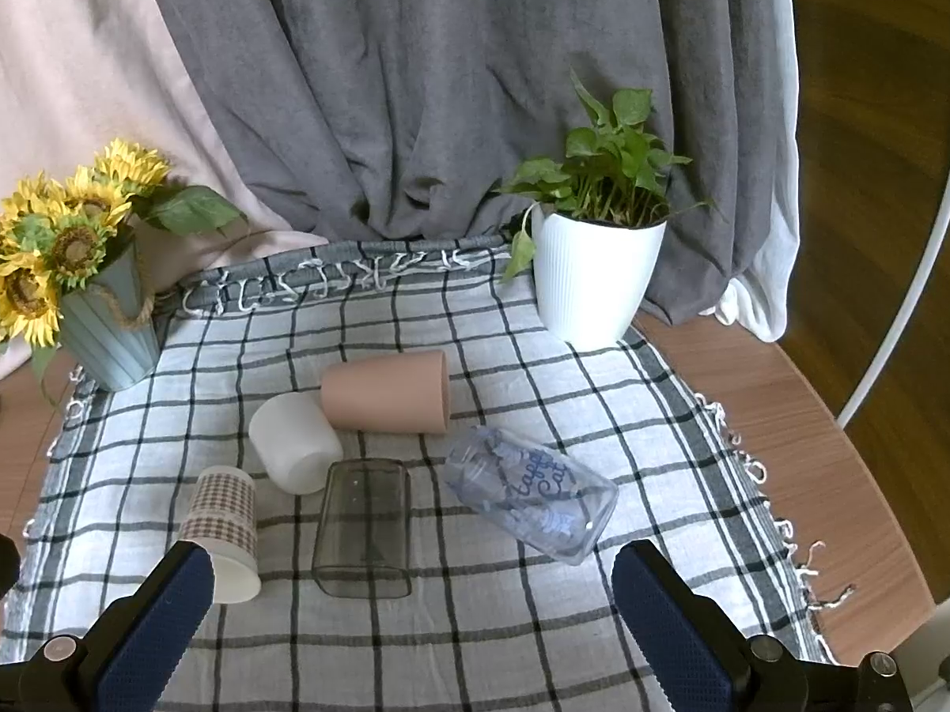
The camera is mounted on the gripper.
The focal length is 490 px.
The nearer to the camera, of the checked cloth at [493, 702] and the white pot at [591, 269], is the checked cloth.
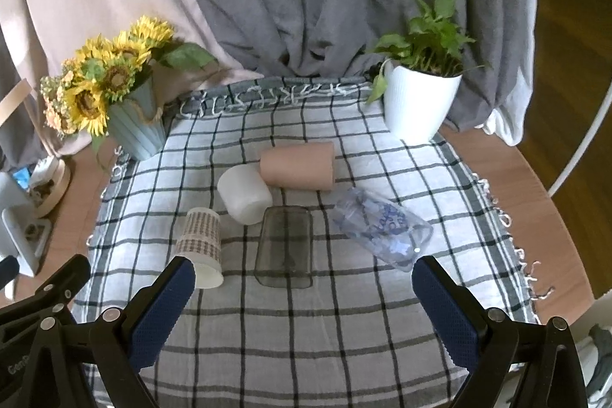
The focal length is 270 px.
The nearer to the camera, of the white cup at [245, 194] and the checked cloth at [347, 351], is the checked cloth.
